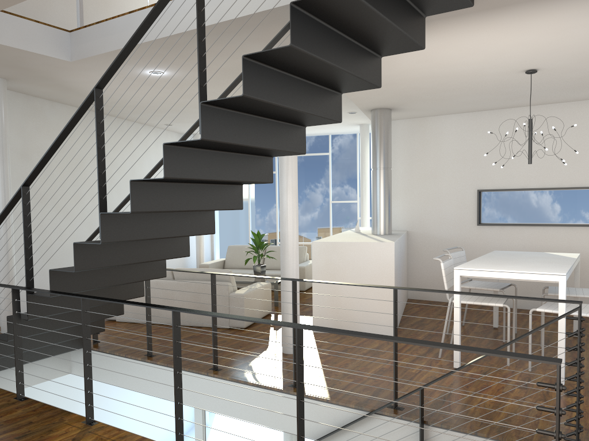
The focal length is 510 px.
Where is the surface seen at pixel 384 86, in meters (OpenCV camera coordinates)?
(0.78, -1.28, 4.44)

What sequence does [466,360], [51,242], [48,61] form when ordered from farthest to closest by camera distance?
[51,242] → [48,61] → [466,360]

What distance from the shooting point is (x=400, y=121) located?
622 cm

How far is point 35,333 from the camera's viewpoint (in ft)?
11.4

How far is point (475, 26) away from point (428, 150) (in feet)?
10.5

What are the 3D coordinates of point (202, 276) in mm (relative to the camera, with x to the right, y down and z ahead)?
(-909, 421, 5022)

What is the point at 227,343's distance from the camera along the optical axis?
14.4 feet

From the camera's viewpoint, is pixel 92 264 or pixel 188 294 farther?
pixel 188 294

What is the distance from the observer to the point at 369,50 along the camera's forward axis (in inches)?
105

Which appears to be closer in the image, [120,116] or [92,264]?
[92,264]

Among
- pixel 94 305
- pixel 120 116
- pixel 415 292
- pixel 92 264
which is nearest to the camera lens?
pixel 92 264

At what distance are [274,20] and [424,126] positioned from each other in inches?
126

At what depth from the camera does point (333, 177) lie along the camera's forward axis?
9.10m

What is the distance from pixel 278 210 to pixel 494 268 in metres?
6.18

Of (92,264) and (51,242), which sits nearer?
(92,264)

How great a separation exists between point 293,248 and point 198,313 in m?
1.78

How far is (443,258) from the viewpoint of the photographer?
6039 mm

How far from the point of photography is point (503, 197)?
5723 millimetres

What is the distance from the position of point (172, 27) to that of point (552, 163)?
405 centimetres

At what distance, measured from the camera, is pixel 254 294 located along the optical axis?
5.08 m

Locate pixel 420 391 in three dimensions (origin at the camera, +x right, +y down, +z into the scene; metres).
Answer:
(0.67, 0.84, 2.73)

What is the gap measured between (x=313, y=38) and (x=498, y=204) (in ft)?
13.9

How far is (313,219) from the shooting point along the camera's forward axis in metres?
9.25
